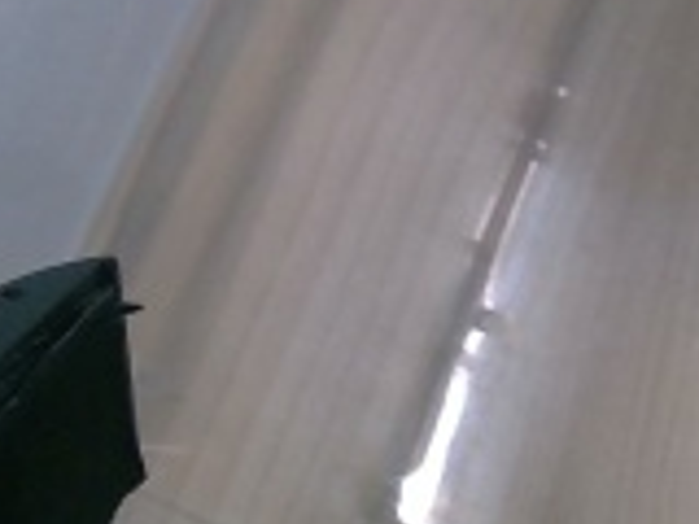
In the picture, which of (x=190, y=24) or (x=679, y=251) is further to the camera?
(x=190, y=24)

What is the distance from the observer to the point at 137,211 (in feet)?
0.882

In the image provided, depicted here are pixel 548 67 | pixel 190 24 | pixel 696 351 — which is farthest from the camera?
pixel 190 24

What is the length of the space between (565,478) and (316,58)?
0.132 meters

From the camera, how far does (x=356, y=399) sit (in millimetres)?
239

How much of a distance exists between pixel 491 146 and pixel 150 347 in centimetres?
10.5

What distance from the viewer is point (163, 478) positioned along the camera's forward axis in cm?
24.7

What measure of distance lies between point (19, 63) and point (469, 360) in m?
0.165

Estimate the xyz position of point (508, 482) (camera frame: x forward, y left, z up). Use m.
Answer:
(0.224, -0.038, -0.052)

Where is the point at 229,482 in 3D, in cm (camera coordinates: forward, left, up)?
(24.2, 2.9, -5.5)

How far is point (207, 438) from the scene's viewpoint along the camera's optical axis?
0.810ft

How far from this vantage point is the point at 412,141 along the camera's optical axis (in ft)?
0.826

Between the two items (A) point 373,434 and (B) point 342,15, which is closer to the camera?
(A) point 373,434

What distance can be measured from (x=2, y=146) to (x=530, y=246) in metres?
0.158

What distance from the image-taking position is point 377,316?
24.3 centimetres

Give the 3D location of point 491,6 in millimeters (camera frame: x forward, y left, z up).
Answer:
(256, -39, 70)

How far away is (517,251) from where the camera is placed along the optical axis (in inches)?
9.33

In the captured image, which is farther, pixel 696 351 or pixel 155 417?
pixel 155 417

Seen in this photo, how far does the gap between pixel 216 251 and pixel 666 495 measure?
0.131 m

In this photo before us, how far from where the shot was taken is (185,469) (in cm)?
24.6

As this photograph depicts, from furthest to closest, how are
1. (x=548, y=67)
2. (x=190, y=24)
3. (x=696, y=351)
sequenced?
(x=190, y=24) > (x=548, y=67) > (x=696, y=351)

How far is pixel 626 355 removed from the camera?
22.4 centimetres
